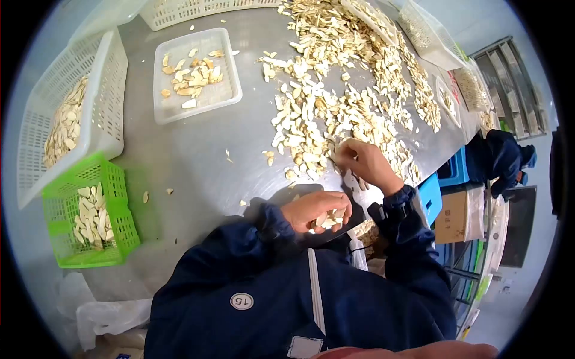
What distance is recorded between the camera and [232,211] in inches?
14.43

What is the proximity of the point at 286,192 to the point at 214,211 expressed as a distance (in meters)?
0.159

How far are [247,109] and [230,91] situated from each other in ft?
0.203

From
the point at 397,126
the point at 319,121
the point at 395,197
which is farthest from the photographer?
the point at 397,126

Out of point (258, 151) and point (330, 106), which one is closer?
point (258, 151)

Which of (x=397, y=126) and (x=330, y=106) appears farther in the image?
(x=397, y=126)

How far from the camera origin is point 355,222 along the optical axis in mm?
433

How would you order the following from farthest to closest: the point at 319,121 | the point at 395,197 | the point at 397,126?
the point at 397,126 → the point at 319,121 → the point at 395,197

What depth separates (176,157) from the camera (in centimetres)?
35.5

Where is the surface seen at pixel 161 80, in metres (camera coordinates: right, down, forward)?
(-0.293, -0.225, 0.333)

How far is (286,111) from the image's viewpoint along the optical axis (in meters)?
0.409

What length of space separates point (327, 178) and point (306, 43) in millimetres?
400

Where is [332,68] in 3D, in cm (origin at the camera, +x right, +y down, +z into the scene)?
(14.8, -30.8, 46.3)

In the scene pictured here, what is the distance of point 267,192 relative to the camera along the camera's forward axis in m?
0.387

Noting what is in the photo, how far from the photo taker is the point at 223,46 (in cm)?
38.3

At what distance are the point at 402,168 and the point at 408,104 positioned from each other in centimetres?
26.5

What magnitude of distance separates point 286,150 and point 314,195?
124mm

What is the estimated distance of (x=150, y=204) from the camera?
0.338 metres

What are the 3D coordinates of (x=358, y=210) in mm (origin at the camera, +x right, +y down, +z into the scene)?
(192, 94, 434)

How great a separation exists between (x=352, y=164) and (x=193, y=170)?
0.335 meters

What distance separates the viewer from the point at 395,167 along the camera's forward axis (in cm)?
46.0

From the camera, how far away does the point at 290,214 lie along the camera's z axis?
13.00 inches

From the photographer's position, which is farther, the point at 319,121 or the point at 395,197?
the point at 319,121
